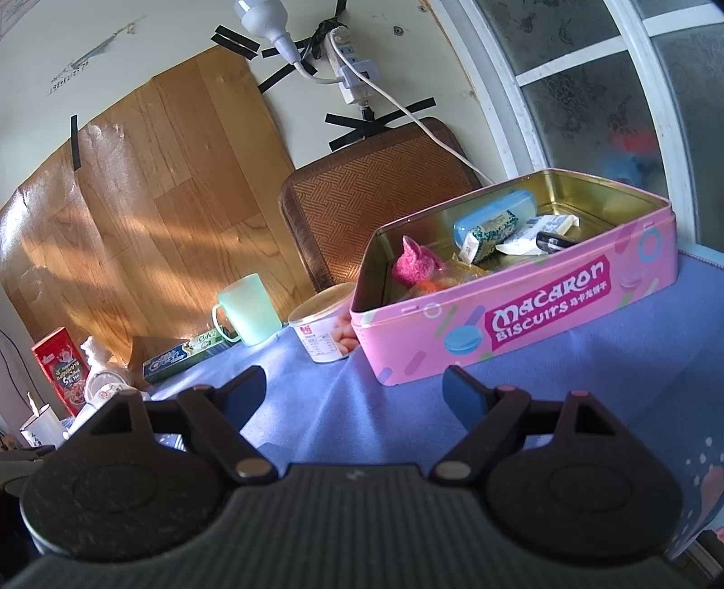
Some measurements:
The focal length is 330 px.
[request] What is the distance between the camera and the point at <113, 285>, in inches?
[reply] It's about 22.2 in away.
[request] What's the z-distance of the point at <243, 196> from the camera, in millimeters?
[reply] It's about 570 mm away.
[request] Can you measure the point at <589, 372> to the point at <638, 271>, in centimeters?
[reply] Around 9.8 cm, point to point.
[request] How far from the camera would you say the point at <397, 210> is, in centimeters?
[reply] Around 59.2 cm.
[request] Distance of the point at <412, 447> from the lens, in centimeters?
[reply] About 19.3 cm.
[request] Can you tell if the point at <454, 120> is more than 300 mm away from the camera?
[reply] yes
